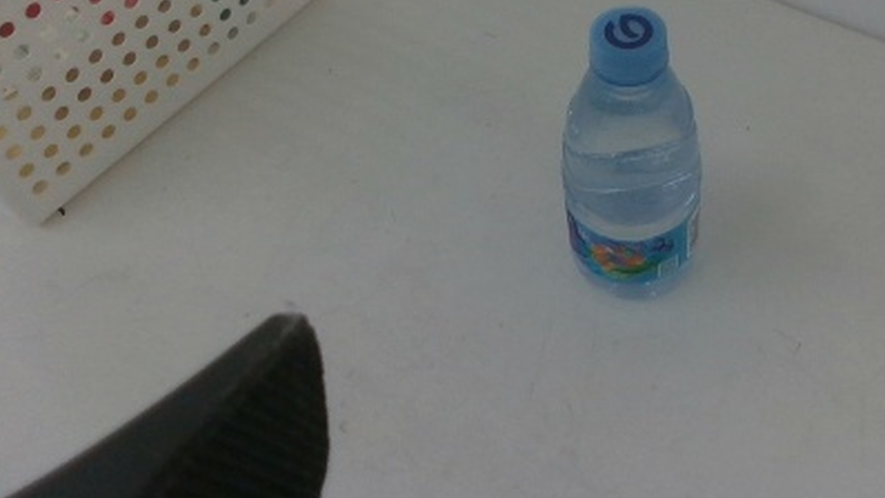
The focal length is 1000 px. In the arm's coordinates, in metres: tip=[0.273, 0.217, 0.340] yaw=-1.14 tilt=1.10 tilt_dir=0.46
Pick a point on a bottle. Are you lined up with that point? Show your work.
Bottle: pixel (634, 158)
Spot straight below the gripper: below the picture
Error right in the picture ≈ 0.005 m
Error up in the picture ≈ 0.220 m
Picture right, in the arm's axes = (cos(yaw), sin(yaw)) = (cos(-1.14), sin(-1.14)) = (0.418, -0.909)
Picture up, in the arm's axes = (-sin(yaw), cos(yaw)) = (0.909, 0.418)
Move = error right × picture right + error up × picture up = 0.005 × (0.418, -0.909) + 0.220 × (0.909, 0.418) = (0.202, 0.087) m
Goal = tip + move = (0.273, 0.217) + (0.202, 0.087) = (0.475, 0.304) m
Distance to move = √(0.202² + 0.087²) = 0.220 m
Lined up (within 0.02 m)? 0.220 ≥ 0.02, so no
